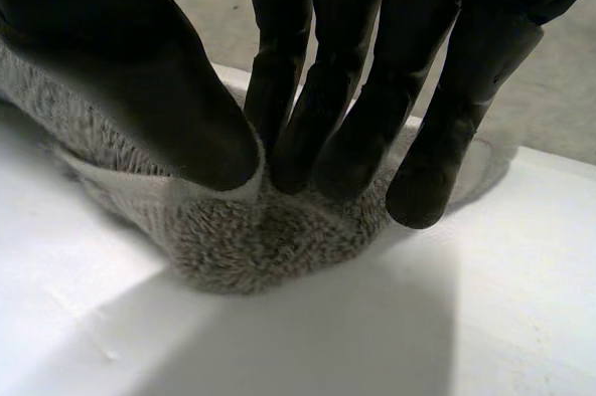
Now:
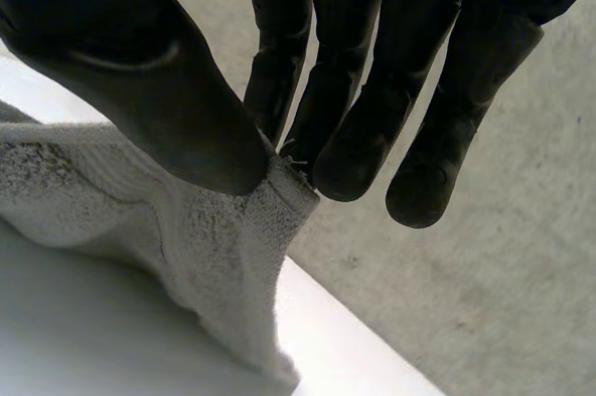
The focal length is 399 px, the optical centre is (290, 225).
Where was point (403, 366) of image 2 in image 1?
[586, 165]
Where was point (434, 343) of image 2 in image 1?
out of view
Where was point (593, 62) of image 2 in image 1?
out of view
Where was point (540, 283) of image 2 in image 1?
out of view
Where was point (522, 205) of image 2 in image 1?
out of view
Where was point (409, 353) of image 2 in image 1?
[583, 153]
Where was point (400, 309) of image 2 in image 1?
[555, 107]
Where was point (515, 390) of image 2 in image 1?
out of view
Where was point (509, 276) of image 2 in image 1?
out of view
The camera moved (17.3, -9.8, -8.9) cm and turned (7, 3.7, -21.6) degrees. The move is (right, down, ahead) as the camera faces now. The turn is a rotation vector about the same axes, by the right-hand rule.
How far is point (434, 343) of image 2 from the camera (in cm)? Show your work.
Match in image 1: out of view, so can't triangulate
Estimated depth ≈ 65.1 cm
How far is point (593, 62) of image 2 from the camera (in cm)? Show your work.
Match in image 1: out of view, so can't triangulate
Estimated depth ≈ 53.4 cm
